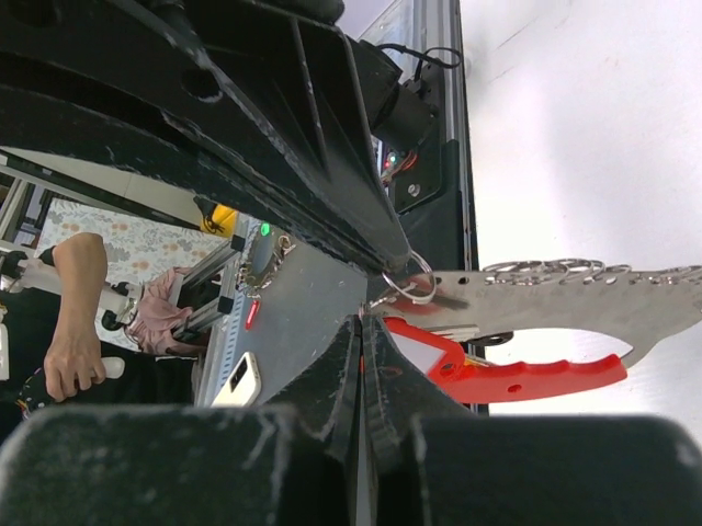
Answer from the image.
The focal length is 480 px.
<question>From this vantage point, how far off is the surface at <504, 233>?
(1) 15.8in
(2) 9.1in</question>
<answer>1</answer>
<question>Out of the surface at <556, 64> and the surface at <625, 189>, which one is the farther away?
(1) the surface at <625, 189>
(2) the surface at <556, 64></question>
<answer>2</answer>
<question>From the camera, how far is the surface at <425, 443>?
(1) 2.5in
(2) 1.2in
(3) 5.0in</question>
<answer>2</answer>
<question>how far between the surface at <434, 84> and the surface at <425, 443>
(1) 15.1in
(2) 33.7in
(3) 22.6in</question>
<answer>3</answer>
